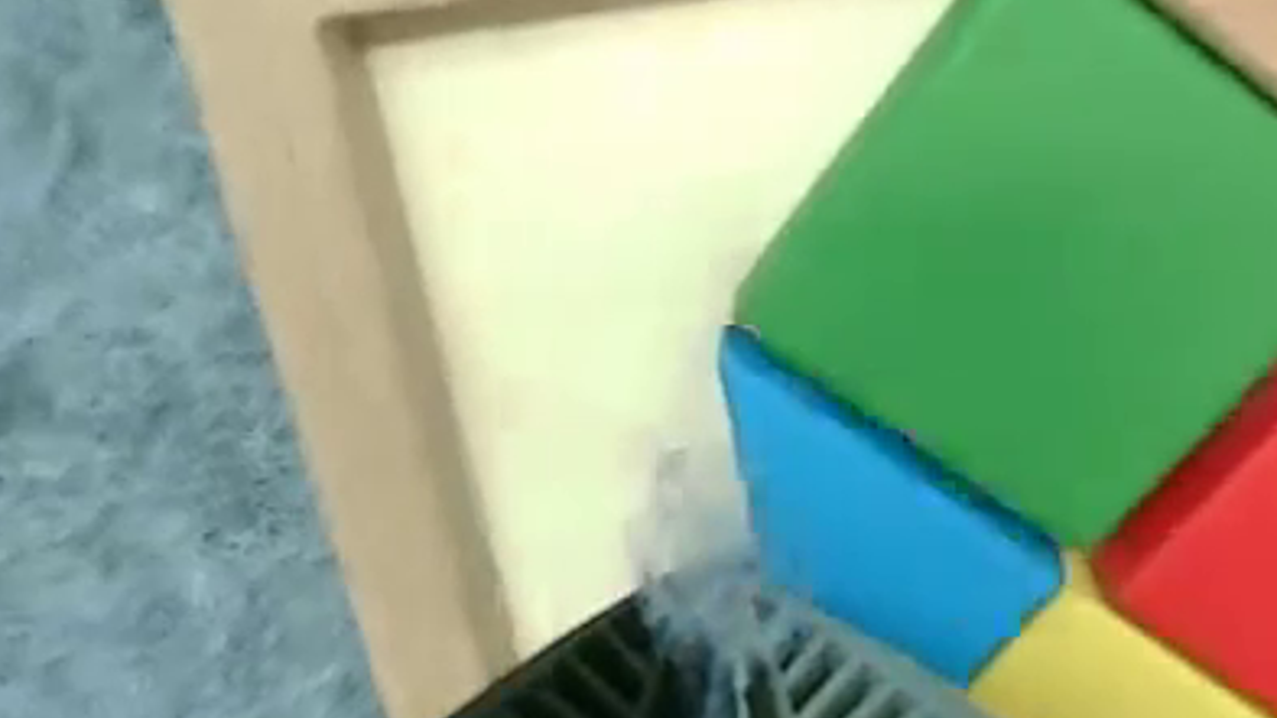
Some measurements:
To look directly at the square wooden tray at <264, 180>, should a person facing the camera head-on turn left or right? right
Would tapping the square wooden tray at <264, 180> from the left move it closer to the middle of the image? yes
